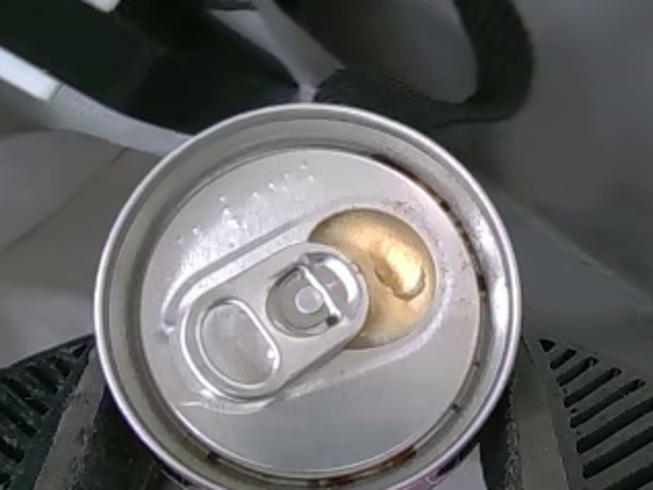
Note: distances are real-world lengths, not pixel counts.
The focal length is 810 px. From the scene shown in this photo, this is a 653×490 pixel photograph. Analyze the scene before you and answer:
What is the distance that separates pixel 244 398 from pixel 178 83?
0.131m

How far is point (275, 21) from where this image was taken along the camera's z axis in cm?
23.9

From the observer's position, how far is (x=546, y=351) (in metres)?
0.110

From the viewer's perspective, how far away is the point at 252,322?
4.04 inches

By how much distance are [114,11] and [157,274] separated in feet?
0.372

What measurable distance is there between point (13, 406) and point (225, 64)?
142 millimetres

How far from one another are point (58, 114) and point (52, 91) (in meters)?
0.022

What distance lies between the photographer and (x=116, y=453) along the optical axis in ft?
0.339

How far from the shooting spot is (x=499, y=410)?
0.101 metres

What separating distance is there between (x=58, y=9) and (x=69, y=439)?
13.2 centimetres

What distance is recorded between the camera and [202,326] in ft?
0.340

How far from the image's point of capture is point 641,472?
8.3 cm

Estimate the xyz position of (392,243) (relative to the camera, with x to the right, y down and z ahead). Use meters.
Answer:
(0.009, 0.000, 0.106)

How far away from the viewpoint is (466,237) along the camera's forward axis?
10.6 cm

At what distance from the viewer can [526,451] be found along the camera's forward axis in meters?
0.089

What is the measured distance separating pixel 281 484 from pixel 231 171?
0.135 feet

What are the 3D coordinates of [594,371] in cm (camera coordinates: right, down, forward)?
(3.5, 1.6, 10.2)

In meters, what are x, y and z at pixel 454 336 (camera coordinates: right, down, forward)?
(0.016, 0.012, 0.102)
